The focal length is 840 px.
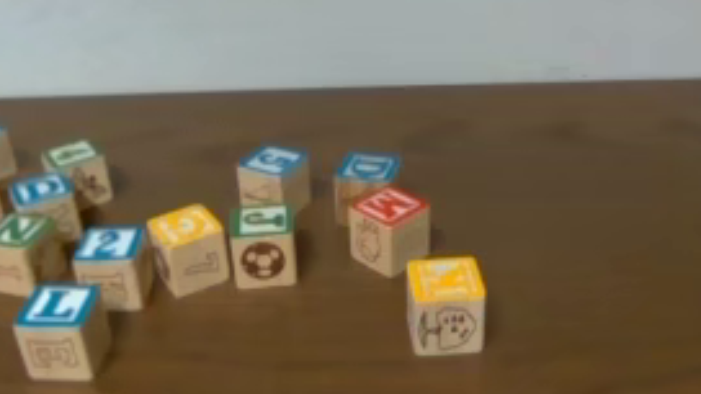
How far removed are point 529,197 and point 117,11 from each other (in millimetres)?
327

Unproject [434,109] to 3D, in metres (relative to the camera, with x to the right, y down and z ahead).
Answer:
(0.057, -0.060, 0.585)

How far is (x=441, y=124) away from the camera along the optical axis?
0.56 m

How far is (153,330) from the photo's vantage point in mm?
383

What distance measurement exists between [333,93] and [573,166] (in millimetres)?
191

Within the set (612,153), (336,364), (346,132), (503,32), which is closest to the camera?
(336,364)

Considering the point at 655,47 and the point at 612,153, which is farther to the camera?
the point at 655,47

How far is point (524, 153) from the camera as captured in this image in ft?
1.71

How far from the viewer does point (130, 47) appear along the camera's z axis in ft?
2.02

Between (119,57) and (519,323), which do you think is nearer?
(519,323)

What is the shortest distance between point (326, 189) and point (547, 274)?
14.3 cm

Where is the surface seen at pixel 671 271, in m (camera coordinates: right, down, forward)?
(0.154, 0.036, 0.409)

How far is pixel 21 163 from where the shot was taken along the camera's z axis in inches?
21.25

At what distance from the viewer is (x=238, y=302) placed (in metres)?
0.40

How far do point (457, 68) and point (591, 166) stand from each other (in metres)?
0.15

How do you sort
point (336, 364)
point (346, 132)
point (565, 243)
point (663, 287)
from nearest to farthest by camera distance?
point (336, 364), point (663, 287), point (565, 243), point (346, 132)

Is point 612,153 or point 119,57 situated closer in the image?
point 612,153

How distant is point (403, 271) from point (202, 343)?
10.5cm

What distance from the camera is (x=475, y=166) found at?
0.51 metres

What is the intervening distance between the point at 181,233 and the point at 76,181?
0.11 meters

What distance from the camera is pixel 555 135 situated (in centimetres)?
54.1

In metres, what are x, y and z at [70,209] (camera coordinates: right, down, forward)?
(-0.150, 0.007, 0.441)

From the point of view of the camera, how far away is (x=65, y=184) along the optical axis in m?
0.45
